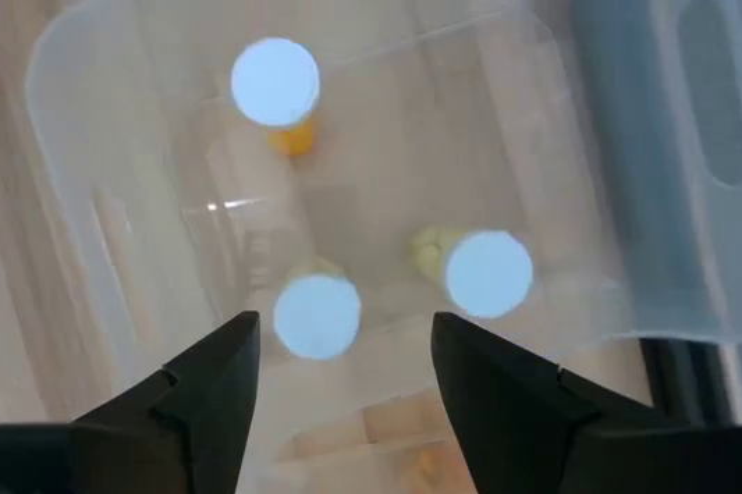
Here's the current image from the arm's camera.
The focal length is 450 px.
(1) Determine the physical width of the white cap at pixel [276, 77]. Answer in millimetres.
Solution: about 25 millimetres
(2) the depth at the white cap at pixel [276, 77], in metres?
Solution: about 0.130 metres
